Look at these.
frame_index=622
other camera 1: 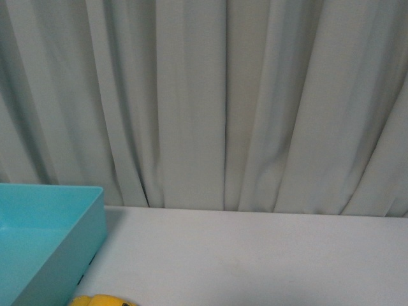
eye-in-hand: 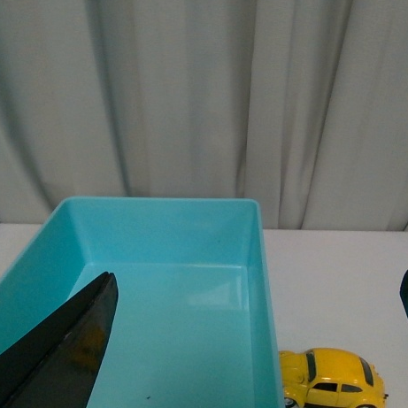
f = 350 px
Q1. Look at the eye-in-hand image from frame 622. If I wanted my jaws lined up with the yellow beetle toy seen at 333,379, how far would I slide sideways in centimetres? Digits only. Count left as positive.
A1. -8.6

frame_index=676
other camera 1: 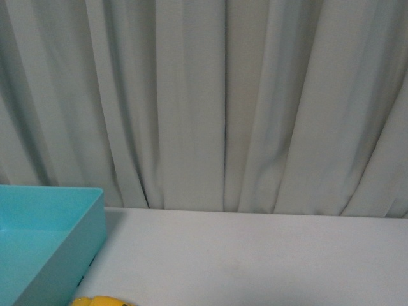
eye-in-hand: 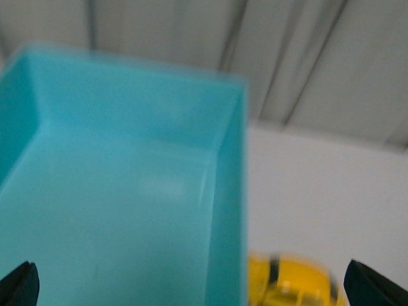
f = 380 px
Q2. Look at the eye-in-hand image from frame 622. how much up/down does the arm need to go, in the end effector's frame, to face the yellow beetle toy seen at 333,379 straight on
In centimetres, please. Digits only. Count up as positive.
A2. -21.2

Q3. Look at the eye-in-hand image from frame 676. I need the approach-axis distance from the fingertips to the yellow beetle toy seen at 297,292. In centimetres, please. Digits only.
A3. 13.9

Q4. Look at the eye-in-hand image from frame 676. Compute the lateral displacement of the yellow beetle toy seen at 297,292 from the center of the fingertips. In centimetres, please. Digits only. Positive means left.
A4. -10.6

